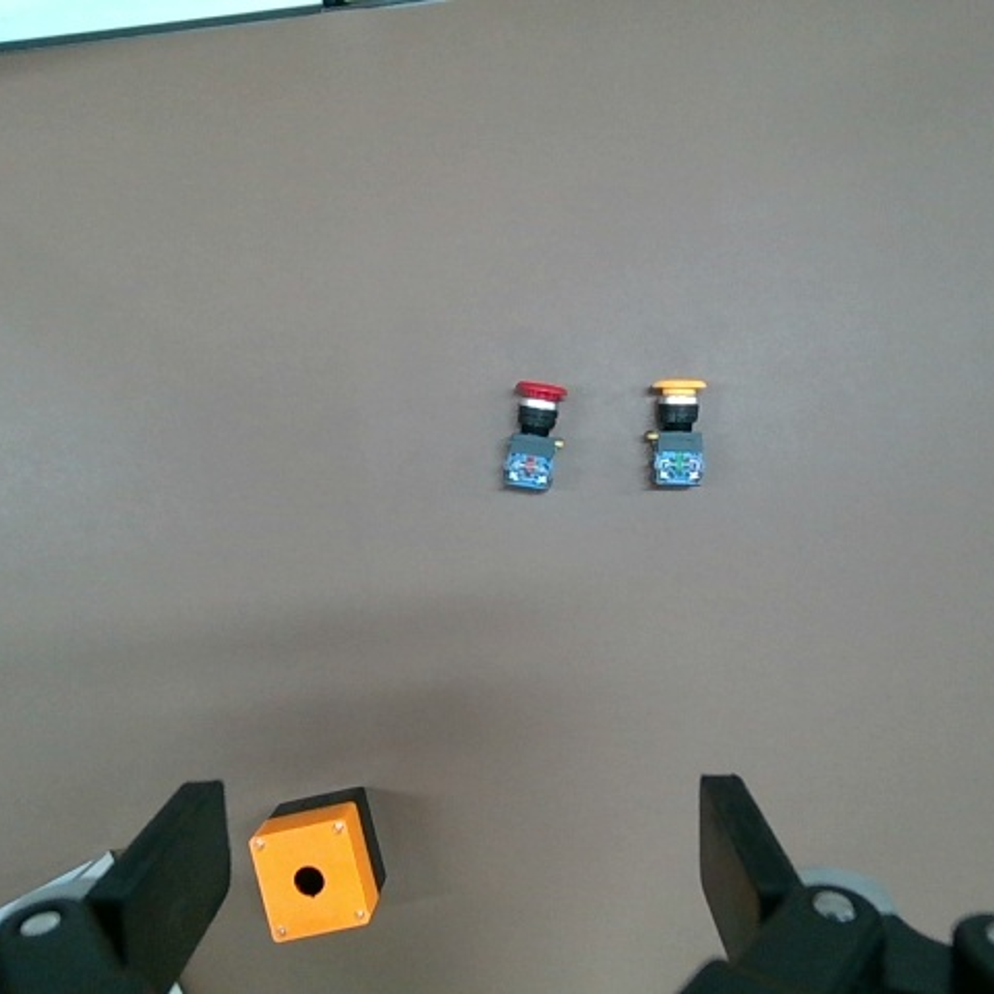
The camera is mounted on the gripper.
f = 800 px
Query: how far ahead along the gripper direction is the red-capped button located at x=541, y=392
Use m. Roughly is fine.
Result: 0.43
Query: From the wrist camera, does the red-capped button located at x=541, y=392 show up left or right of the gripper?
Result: right
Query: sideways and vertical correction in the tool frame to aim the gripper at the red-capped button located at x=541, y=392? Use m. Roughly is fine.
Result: right by 0.03 / up by 0.09
